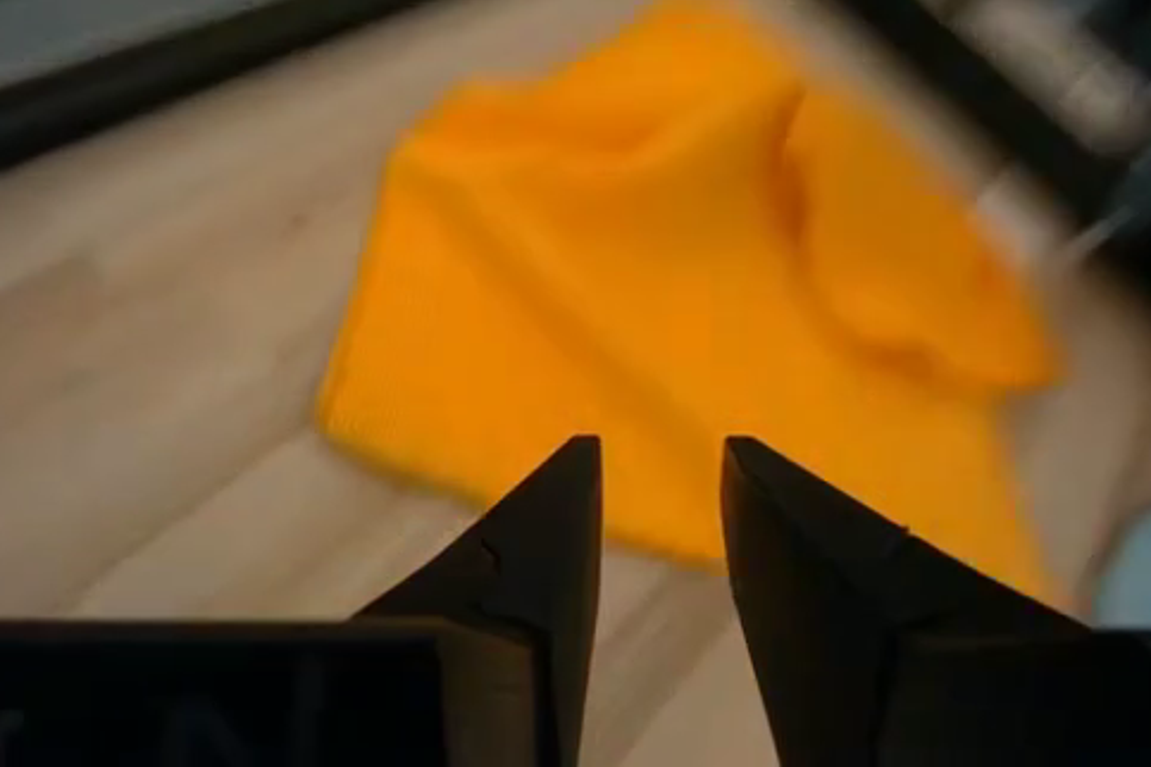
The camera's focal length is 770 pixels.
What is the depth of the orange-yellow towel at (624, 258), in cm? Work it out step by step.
Actual size ≈ 30.9 cm
Endpoints: (385, 191), (1046, 377)
Size in pixels = √((1046 − 385)² + (377 − 191)²) = 687 px
Depth = focal length × actual size ÷ size in pixels = 770 × 30.9 ÷ 687 = 34.6 cm
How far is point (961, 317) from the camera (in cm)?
35.1
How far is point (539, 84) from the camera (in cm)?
33.4
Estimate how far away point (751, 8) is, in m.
0.441
